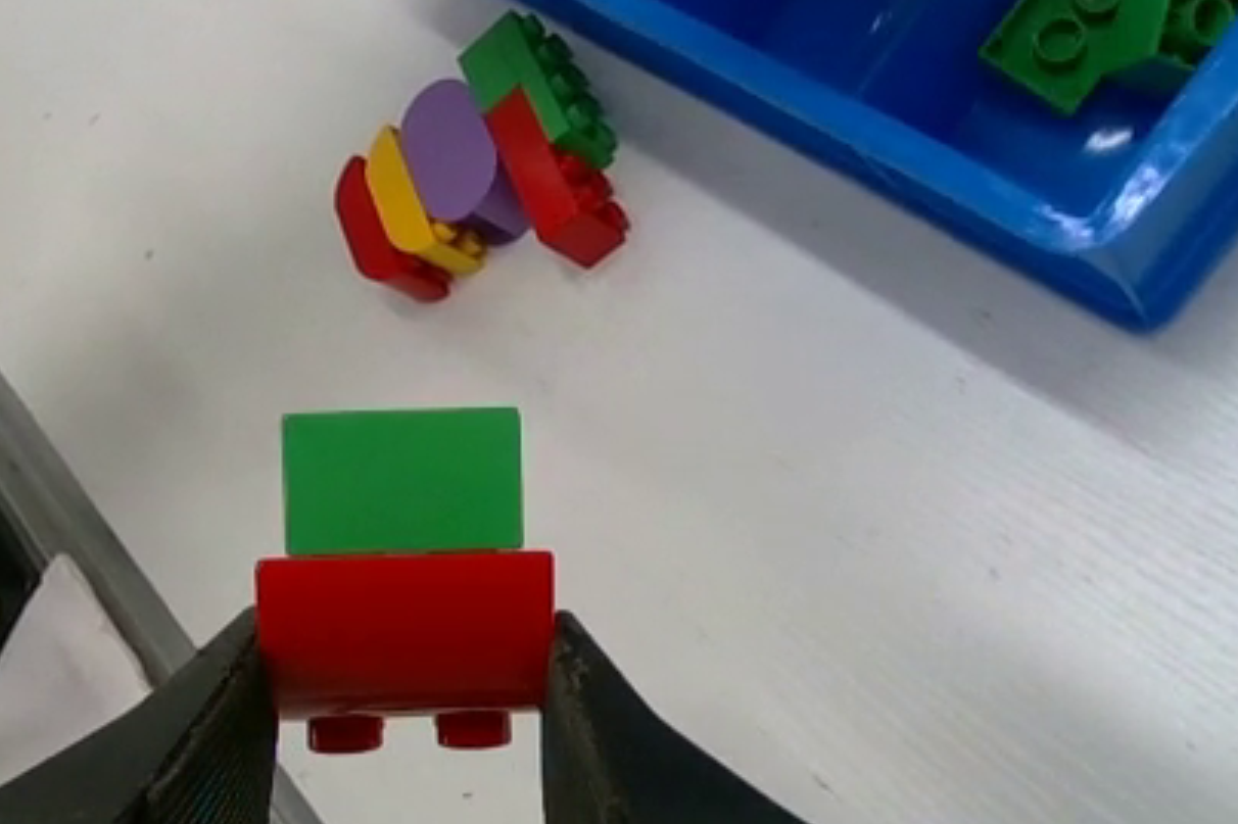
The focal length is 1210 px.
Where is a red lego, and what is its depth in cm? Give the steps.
Location: (580, 225)
Edges: (509, 93), (602, 259)
Size in the image = √((602 - 509)² + (259 - 93)²) = 190 px
Actual size ≈ 7.1 cm
Distance = focal length × actual size / size in the image = 1210 × 7.1 / 190 = 45.2 cm
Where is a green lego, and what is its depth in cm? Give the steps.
Location: (519, 56)
Edges: (482, 35), (612, 165)
Size in the image = √((612 - 482)² + (165 - 35)²) = 184 px
Actual size ≈ 7.2 cm
Distance = focal length × actual size / size in the image = 1210 × 7.2 / 184 = 47.3 cm
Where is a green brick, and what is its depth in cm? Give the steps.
Location: (378, 479)
Edges: (287, 485), (520, 478)
Size in the image = √((520 - 287)² + (485 - 478)²) = 233 px
Actual size ≈ 3.0 cm
Distance = focal length × actual size / size in the image = 1210 × 3.0 / 233 = 15.6 cm
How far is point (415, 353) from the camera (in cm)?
49.8
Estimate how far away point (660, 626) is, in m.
0.407
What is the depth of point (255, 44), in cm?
59.9
